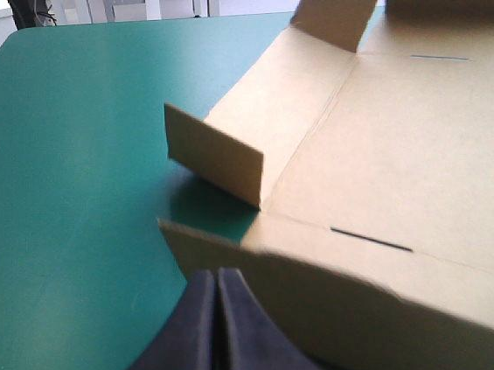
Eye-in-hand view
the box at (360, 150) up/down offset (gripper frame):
Down by 4.4 centimetres
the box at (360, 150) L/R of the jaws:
Right
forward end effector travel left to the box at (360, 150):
30.7 centimetres
